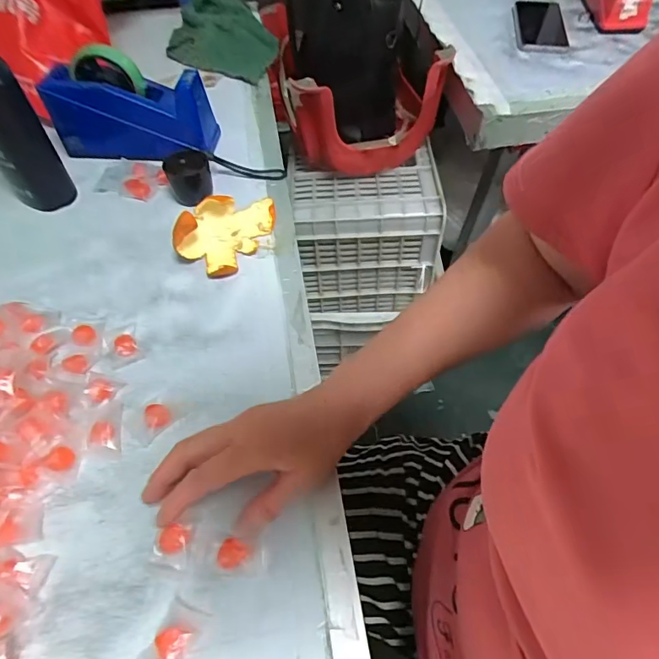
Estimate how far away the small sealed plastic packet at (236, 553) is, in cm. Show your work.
Opposite edges: (211, 559), (267, 559)
Real span ≈ 4.1 cm
Span in pixels = 267 − 211 = 56 px
Focal length ≈ 470 px
Depth = focal length × real span / span in pixels = 470 × 4.1 / 56 = 34.4 cm
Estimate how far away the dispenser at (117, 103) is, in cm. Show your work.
Opposite edges: (40, 98), (210, 104)
Real span ≈ 22.2 cm
Span in pixels = √((210 − 40)² + (104 − 98)²) = 170 px
Depth = focal length × real span / span in pixels = 470 × 22.2 / 170 = 61.4 cm
